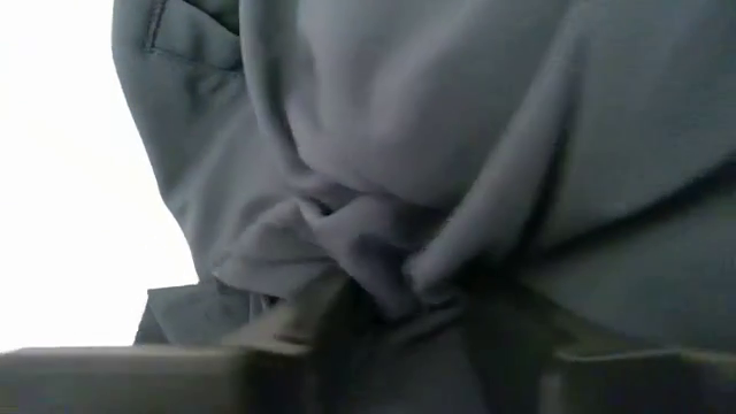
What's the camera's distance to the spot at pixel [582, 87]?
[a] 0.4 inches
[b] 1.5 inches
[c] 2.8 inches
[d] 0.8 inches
c
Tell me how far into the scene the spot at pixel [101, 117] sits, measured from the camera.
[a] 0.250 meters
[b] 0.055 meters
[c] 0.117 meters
a
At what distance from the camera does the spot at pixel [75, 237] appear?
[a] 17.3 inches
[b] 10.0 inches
b
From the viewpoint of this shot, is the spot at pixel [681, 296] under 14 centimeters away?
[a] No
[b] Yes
b
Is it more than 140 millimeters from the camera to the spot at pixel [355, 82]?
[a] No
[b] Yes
a
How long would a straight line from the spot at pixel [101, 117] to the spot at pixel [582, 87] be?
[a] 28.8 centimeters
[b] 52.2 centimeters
a
